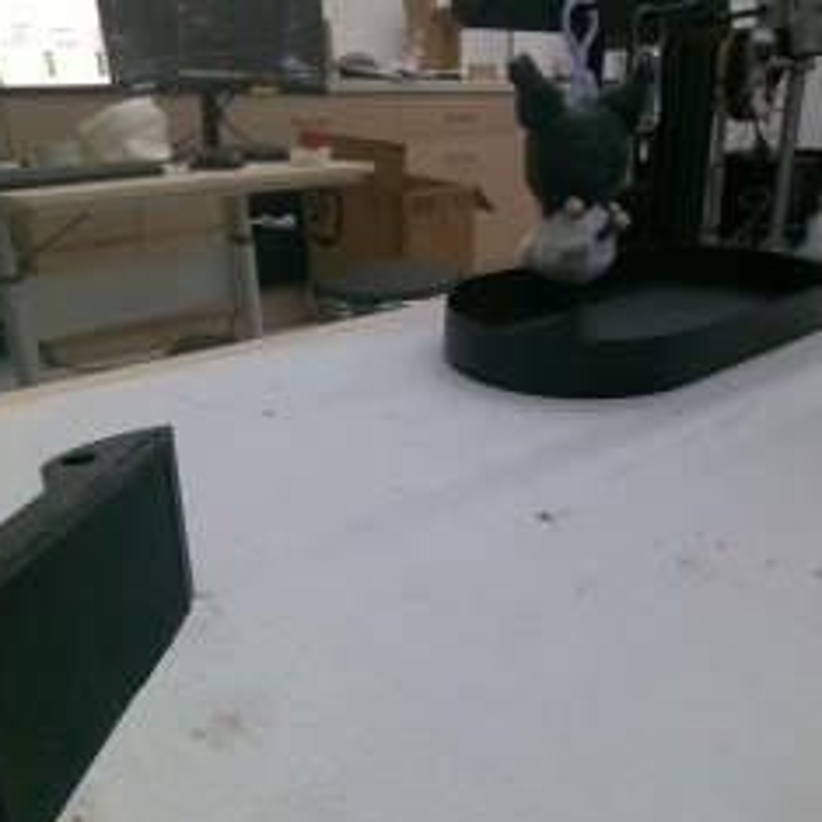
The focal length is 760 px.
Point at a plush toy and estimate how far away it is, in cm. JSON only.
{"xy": [578, 141], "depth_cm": 43.4}
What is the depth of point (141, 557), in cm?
8.3
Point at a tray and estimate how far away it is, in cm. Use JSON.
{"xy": [687, 334], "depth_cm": 37.1}
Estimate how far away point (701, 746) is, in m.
0.169
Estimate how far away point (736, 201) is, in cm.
370.9
